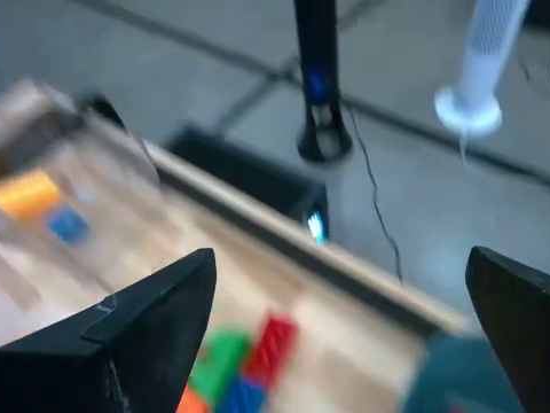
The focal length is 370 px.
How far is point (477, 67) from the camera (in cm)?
150.7
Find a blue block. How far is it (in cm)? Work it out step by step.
Location: (68, 227)
Opposite edges: (54, 211), (80, 238)
Size in pixels = √((80 − 54)² + (238 − 211)²) = 37 px
Physical size ≈ 4.4 cm
Depth = focal length × physical size / size in pixels = 370 × 4.4 / 37 = 44.0 cm
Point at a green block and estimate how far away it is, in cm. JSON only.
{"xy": [215, 371], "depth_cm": 32.9}
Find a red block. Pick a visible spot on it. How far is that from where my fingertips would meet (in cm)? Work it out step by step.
Where the fingertips would meet: pixel (350, 267), depth ≈ 10.9 cm
Red block: pixel (264, 365), depth ≈ 33.9 cm
Ahead = object depth − fingertip depth = 33.9 − 10.9 = 23.0 cm
Right of the fingertips ≈ -5.7 cm
Down from the fingertips ≈ 12.9 cm
Distance = √(ahead² + right² + down²) = √(23.0² + (-5.7)² + 12.9²) = 27.0 cm
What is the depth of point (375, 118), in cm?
176.5
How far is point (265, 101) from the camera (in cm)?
188.4
